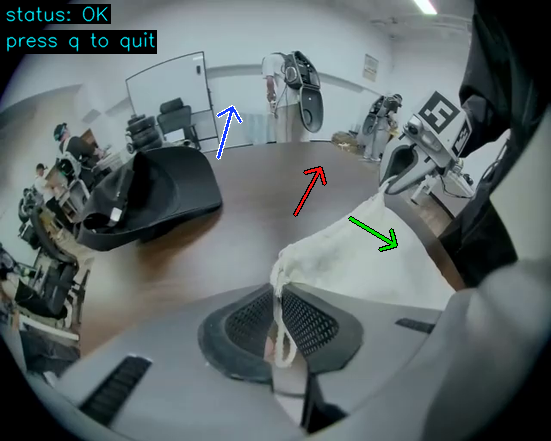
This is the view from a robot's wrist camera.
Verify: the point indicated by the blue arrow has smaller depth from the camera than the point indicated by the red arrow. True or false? false
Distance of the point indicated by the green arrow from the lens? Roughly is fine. 15 centimetres
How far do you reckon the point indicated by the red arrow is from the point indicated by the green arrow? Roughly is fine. 27 centimetres
